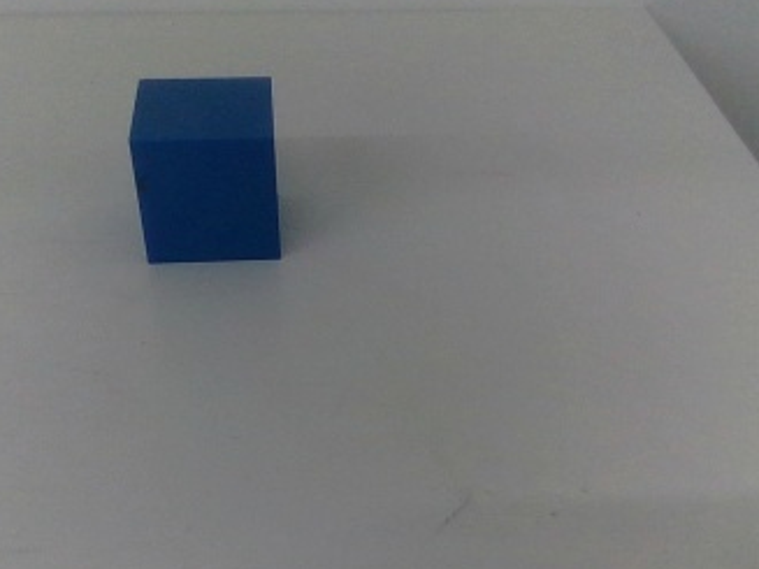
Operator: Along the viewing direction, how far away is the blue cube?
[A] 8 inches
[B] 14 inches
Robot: [B]
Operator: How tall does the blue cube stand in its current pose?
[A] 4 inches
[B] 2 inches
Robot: [B]
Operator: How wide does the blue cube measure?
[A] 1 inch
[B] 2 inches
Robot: [B]
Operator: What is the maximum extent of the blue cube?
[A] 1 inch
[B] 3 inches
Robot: [B]
